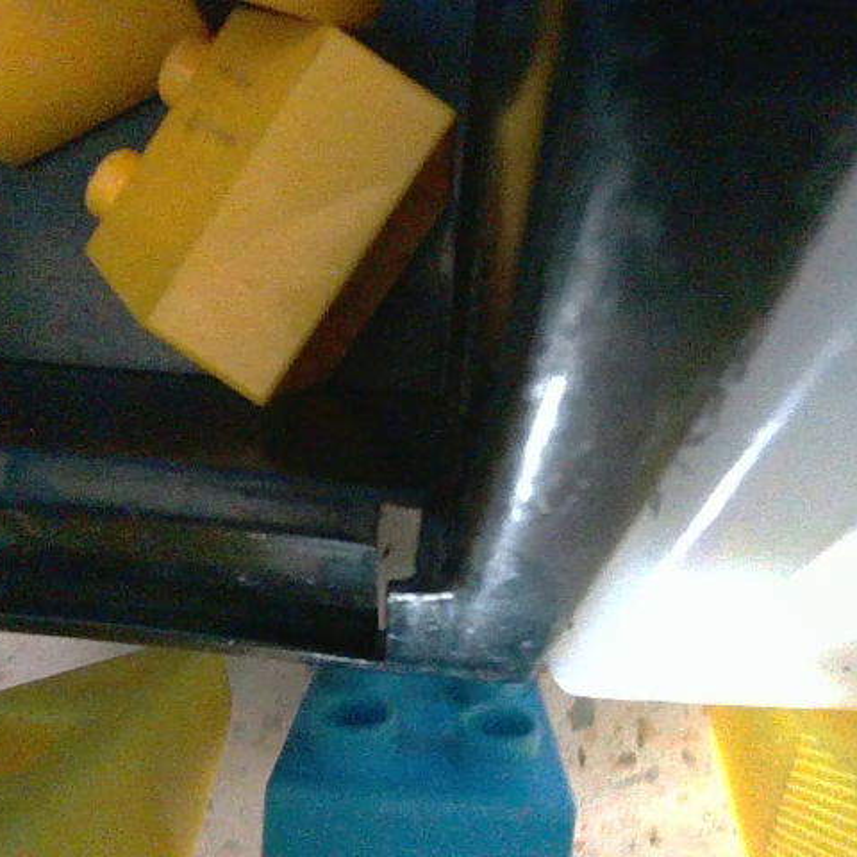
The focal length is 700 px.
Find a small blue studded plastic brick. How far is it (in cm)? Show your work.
Pixel: (400, 766)
Edges: (279, 762), (559, 762)
Apparent span = 559 - 279 = 280 px
Actual span ≈ 3.1 cm
Depth = focal length × actual span / apparent span = 700 × 3.1 / 280 = 7.8 cm
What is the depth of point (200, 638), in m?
0.062
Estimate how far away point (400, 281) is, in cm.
9.0
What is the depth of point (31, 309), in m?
0.091
